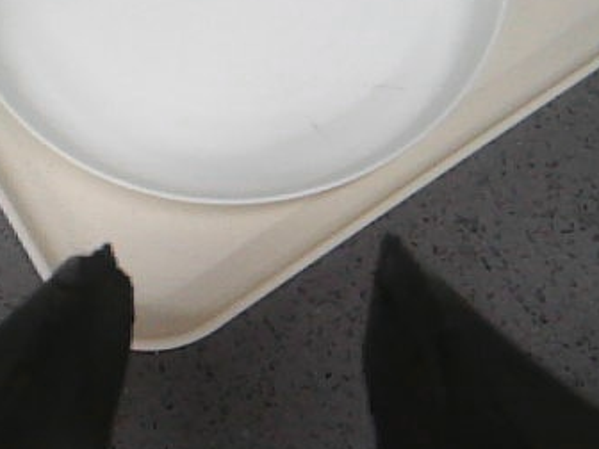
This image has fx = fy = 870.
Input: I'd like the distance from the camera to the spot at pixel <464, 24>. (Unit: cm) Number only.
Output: 29.5
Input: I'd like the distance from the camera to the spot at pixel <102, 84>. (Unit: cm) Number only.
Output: 28.5
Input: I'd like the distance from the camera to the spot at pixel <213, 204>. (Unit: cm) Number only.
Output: 27.6
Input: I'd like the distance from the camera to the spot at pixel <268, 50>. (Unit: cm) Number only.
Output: 29.2
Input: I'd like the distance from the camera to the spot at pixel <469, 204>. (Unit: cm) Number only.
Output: 28.3
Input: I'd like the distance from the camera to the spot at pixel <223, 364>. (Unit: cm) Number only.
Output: 26.5
